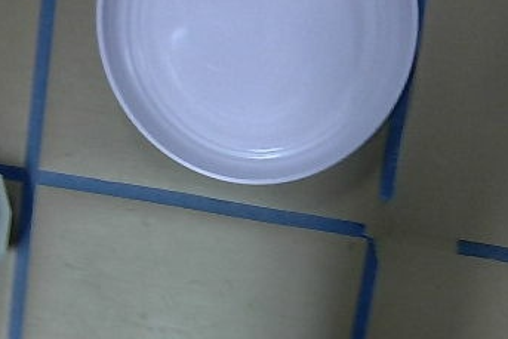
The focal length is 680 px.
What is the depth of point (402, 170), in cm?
46.6
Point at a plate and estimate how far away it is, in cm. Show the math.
Position in the image: (256, 19)
Edge pixels: (99, 42), (415, 42)
Size in pixels = 415 − 99 = 316 px
Actual size ≈ 19.9 cm
Depth = focal length × actual size ÷ size in pixels = 680 × 19.9 ÷ 316 = 42.8 cm
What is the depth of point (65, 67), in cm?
45.9
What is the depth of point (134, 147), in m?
0.467
